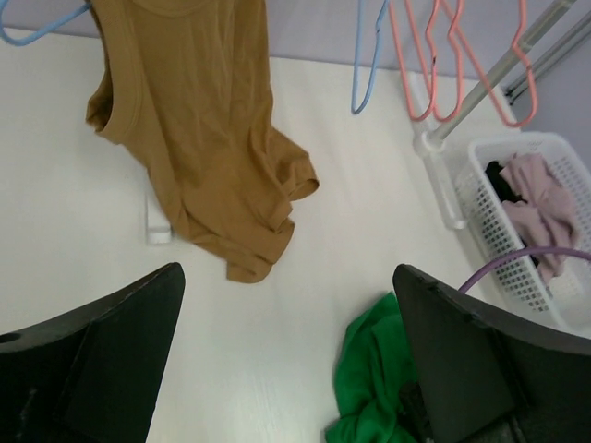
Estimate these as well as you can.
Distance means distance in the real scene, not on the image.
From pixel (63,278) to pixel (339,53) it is 638 mm.
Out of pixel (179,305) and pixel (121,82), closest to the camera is pixel (179,305).
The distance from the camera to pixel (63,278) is 443 mm.
